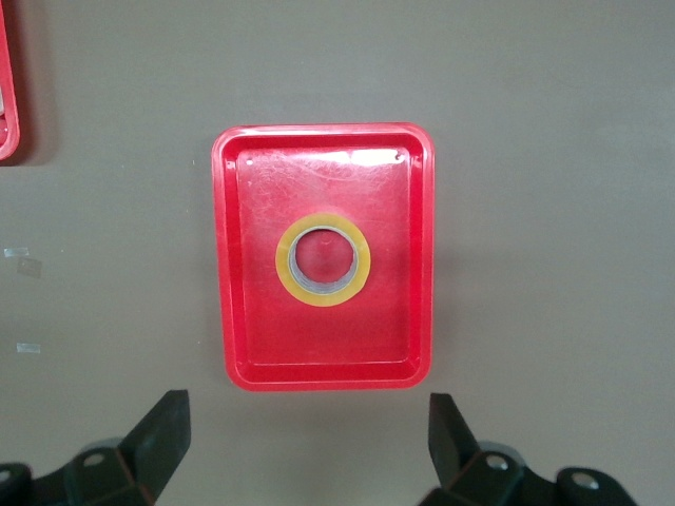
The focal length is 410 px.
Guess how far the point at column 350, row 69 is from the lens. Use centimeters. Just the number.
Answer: 49.6
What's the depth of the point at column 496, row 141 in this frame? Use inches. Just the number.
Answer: 20.1
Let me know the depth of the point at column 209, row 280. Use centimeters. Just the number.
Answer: 53.7
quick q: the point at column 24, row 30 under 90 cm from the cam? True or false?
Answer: True.
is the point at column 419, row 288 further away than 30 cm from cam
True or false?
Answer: True.
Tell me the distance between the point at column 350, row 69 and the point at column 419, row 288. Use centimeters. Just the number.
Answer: 28.5
